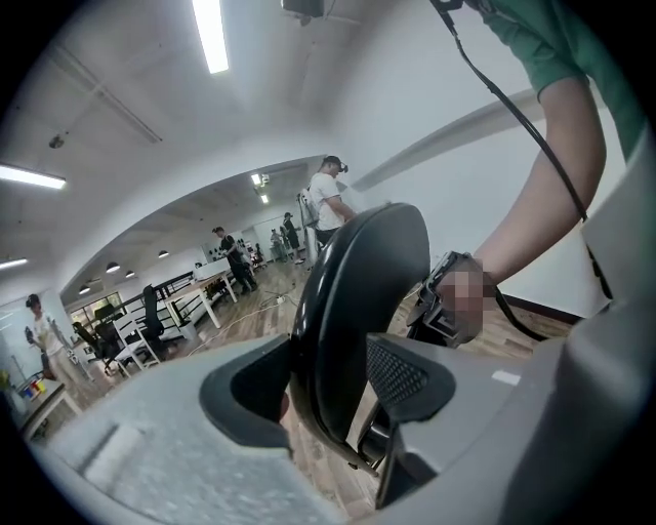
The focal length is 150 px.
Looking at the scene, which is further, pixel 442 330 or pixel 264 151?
pixel 264 151

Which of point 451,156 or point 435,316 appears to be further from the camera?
point 451,156

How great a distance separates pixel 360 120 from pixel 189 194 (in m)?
2.799

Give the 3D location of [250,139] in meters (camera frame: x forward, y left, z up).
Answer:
(2.010, 1.244, 2.002)

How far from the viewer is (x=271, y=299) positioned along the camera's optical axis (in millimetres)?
2805

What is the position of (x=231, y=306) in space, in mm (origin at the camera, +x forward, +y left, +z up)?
(3105, 2149, -1024)

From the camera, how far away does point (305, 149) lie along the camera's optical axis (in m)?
2.284

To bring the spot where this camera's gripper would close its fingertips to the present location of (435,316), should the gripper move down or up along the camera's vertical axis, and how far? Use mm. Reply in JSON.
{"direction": "down", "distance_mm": 39}

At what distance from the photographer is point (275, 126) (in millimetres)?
2070

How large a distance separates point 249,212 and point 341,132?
168.99 inches

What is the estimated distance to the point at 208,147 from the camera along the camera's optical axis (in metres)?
1.828

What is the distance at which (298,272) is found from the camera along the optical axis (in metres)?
4.212

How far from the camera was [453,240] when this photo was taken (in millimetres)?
1282

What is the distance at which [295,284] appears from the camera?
3285 mm

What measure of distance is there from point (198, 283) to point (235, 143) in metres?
2.582

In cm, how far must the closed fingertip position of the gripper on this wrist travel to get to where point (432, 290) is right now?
23.0

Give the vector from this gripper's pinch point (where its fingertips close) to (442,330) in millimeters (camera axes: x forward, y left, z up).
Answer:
(95, -182, -61)

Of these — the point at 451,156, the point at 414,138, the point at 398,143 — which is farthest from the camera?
the point at 398,143

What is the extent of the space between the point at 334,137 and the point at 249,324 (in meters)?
3.362

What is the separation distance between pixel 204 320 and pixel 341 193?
3863 millimetres

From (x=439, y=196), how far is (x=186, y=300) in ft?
15.749

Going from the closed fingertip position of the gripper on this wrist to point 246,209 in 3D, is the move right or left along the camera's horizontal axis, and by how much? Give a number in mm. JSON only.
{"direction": "left", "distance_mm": 2859}

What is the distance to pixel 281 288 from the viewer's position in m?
3.297

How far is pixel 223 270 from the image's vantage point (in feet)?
9.805

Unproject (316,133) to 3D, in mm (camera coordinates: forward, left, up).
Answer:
(2277, 174, 2257)

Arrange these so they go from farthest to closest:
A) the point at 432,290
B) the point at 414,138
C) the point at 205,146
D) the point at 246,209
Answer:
the point at 246,209
the point at 205,146
the point at 414,138
the point at 432,290
